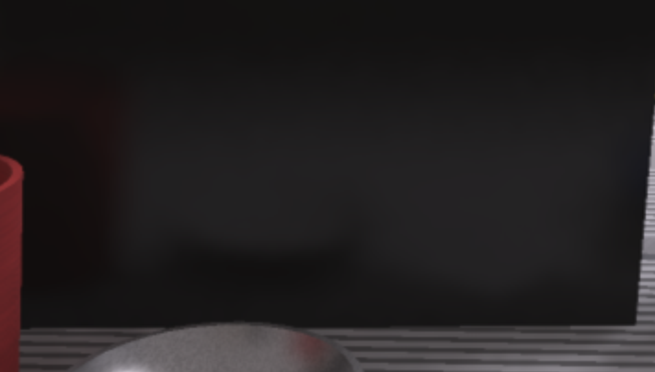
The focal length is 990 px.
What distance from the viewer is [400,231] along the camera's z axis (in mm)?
405

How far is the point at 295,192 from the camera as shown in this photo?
0.404 metres

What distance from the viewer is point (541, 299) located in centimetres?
40.8

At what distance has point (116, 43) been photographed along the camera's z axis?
394 millimetres

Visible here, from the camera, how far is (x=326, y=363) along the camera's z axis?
35.5 cm
